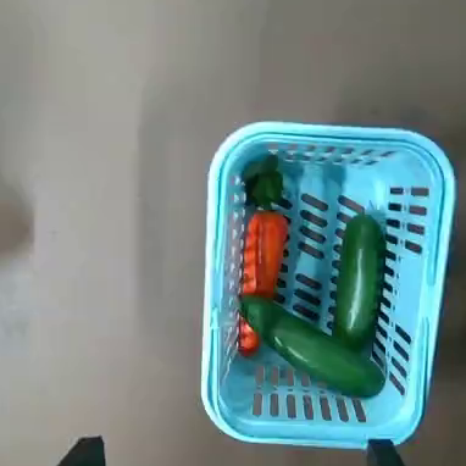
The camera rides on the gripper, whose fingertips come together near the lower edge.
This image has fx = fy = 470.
[request] How far left or right of the fingertips is the carrot at (267, 228)?
[reply] Right: 0.4 in.
[request] how much to move the arm left or right and up or down so it lines up with the basket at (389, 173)
a) left: 5.5 in; down: 5.0 in
b) right: 5.5 in; up: 5.0 in
c) right: 5.5 in; down: 5.0 in
d) left: 5.5 in; up: 5.0 in
[reply] b) right: 5.5 in; up: 5.0 in
[request] Teleop check: in the wrist view, should I jog up or down to line up with the carrot at (267, 228), and how far?
a) up: 2.7 in
b) down: 2.7 in
[reply] a) up: 2.7 in
[request] Left or right: which way must the jaws travel to line up with the green cucumber at (314, 351)?
a) left
b) right
[reply] b) right
[request] the depth at the green cucumber at (314, 351)?
a) 18.9 in
b) 13.4 in
[reply] a) 18.9 in
